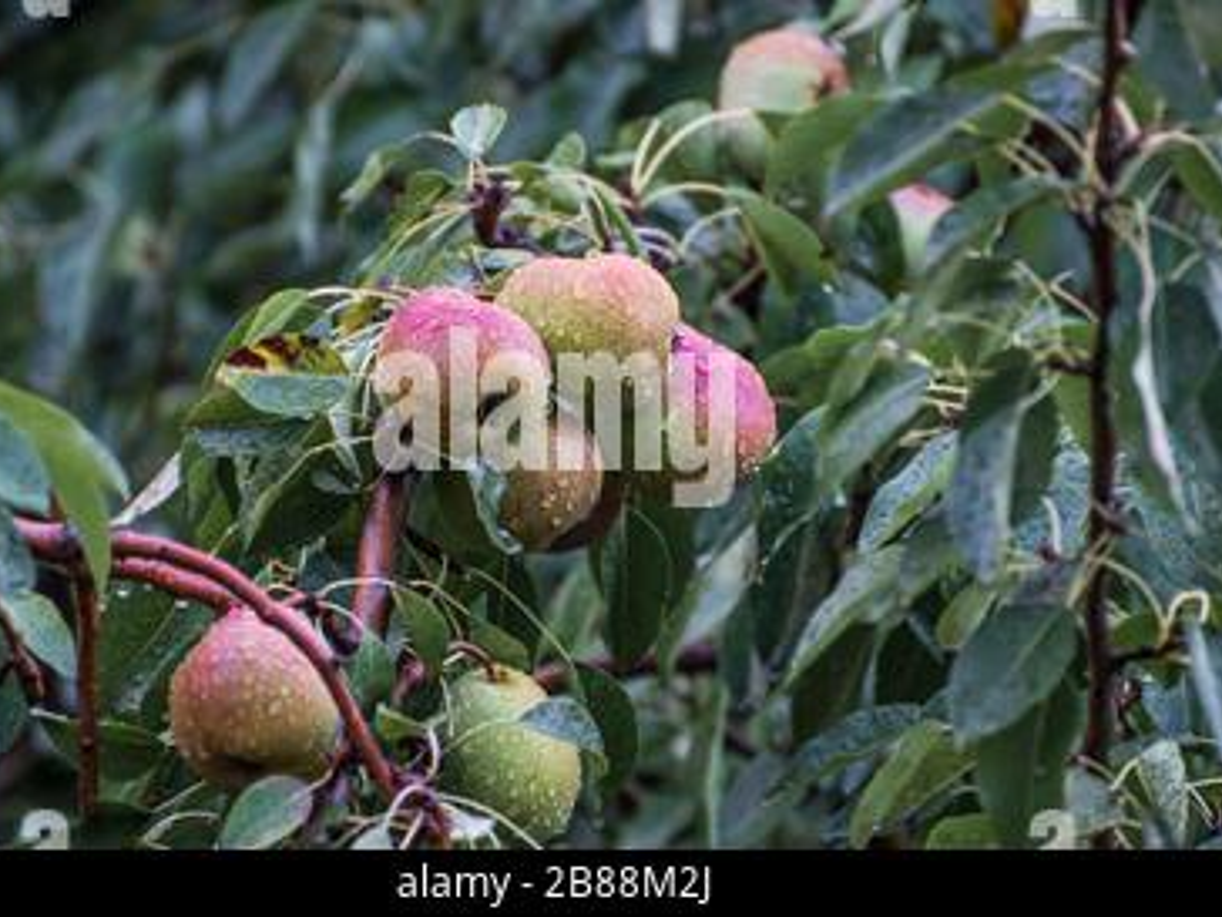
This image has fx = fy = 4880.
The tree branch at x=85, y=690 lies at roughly 1.54 meters from the camera.
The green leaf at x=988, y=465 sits 1.43 meters from the camera.
